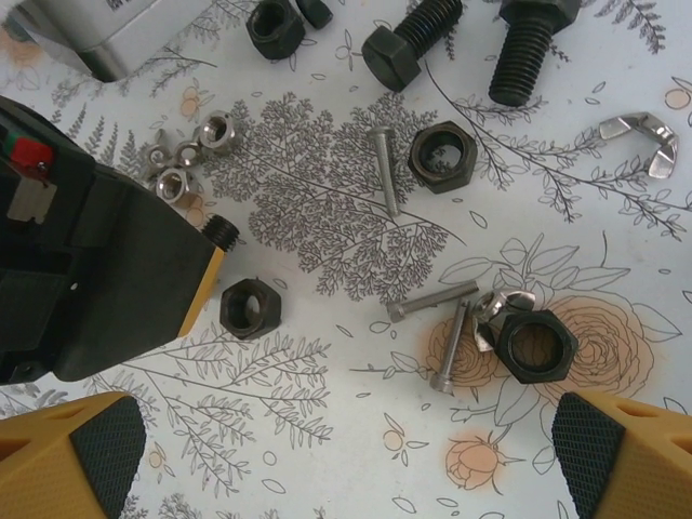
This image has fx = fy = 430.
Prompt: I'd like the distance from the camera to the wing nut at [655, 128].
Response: 13.9 cm

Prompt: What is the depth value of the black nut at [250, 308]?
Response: 19.1 cm

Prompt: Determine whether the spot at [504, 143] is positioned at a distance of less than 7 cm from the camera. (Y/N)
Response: N

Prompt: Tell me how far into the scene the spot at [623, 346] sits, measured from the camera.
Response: 14.2 cm

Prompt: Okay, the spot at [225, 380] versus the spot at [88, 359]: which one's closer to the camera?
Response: the spot at [88, 359]

